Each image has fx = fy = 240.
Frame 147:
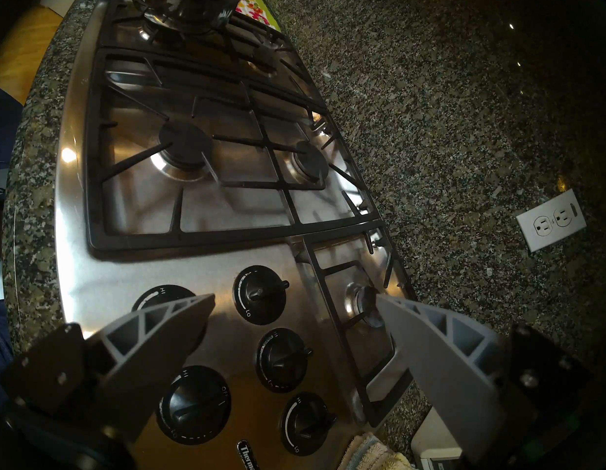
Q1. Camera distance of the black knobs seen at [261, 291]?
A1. 26.1 cm

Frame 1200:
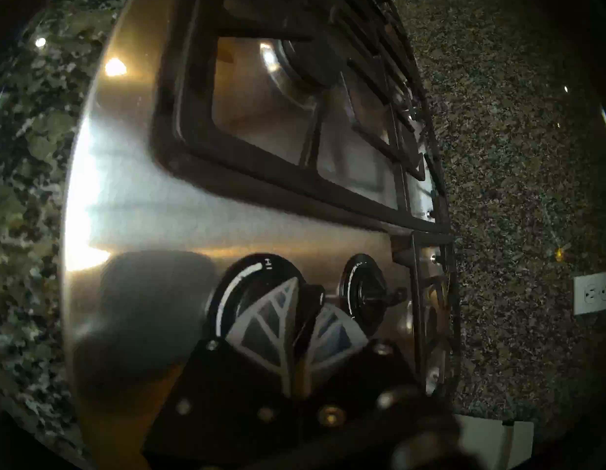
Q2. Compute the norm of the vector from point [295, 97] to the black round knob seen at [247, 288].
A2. 16.6 cm

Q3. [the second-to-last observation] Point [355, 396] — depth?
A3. 29.6 cm

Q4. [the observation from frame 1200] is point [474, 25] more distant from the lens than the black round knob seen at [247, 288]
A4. yep

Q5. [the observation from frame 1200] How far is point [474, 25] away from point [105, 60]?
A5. 73.3 cm

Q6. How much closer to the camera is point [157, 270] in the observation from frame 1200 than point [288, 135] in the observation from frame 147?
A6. 33.6 cm

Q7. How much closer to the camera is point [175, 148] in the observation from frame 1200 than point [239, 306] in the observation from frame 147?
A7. 16.6 cm

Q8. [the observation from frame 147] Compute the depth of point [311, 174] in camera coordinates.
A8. 42.7 cm

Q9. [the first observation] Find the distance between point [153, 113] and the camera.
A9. 26.5 cm

